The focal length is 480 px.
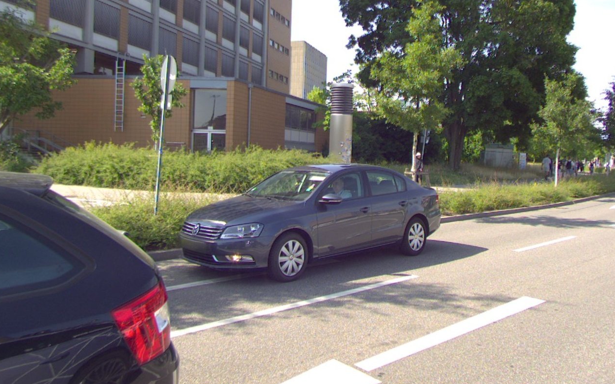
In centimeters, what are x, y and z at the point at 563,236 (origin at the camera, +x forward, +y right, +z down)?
(1043, 542, 89)

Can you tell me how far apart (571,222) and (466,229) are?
148 inches

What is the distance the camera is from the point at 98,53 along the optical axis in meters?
31.9

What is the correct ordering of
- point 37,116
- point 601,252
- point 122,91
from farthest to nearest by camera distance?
point 122,91, point 37,116, point 601,252

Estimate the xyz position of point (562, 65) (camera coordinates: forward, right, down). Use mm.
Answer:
(30548, 16184, -7772)

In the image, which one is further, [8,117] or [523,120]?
[523,120]

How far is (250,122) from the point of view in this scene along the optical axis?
26186 mm

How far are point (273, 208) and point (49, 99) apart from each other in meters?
25.8

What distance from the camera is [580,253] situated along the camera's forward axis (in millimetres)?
8398

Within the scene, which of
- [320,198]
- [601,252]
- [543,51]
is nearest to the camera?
[320,198]

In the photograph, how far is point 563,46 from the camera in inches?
1147

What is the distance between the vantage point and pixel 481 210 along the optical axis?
47.3 feet

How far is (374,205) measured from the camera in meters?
7.18

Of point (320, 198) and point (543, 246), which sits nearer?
point (320, 198)

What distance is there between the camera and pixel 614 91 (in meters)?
29.7

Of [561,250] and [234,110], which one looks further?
[234,110]

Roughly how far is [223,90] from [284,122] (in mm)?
5394

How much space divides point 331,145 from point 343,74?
18.2 ft

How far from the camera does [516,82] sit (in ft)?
92.0

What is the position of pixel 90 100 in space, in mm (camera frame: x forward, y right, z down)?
(26419, -12046, -4914)

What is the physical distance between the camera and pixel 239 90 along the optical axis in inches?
984

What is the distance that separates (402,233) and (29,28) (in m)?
6.13

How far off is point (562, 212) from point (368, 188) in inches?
440
